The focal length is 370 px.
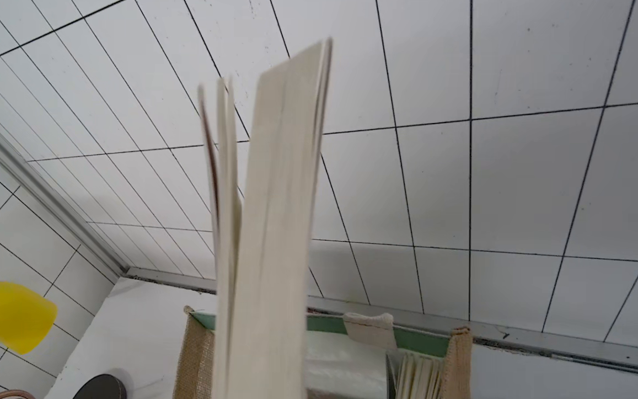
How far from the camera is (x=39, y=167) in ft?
2.062

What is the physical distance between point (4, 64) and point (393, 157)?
0.514 meters

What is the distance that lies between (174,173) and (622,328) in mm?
560

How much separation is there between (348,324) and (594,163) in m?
0.222

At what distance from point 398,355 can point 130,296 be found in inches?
25.36

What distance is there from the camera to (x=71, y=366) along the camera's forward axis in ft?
2.121

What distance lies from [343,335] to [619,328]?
332mm

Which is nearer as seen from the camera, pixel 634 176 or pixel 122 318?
pixel 634 176

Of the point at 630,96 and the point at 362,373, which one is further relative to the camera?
the point at 362,373

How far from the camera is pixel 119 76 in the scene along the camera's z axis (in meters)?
0.411

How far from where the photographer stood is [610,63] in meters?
0.284

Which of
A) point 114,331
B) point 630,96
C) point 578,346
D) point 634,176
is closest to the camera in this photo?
point 630,96

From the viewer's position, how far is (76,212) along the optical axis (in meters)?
0.713

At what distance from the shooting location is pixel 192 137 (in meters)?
0.446

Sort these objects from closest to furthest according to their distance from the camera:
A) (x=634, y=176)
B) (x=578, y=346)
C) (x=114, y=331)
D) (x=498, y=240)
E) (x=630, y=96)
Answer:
(x=630, y=96) < (x=634, y=176) < (x=498, y=240) < (x=578, y=346) < (x=114, y=331)

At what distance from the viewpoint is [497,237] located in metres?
0.414

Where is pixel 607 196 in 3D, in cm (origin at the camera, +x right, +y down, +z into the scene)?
(22.9, 0.1, 34.9)

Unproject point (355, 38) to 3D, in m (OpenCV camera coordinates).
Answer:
(0.025, -0.115, 0.313)

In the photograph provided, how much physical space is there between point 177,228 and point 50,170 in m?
0.270

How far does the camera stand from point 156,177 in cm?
52.9

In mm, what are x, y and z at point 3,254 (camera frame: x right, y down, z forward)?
(-596, 93, 600)

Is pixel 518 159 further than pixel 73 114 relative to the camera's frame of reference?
No

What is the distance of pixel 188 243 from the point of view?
0.646 metres
